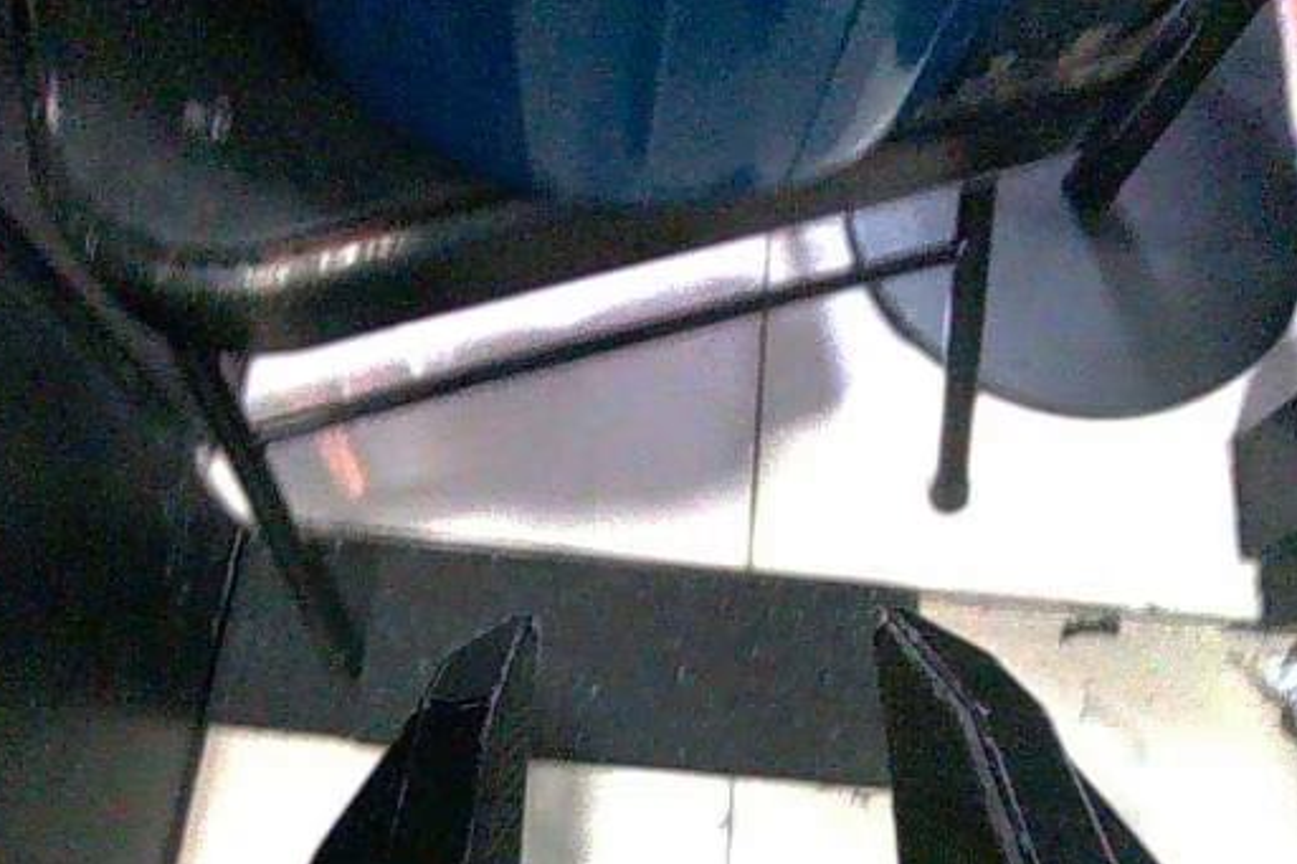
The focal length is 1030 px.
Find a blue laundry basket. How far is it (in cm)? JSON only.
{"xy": [591, 57], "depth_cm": 26.3}
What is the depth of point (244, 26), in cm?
33.3
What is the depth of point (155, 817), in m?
0.604
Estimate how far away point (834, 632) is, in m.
0.662
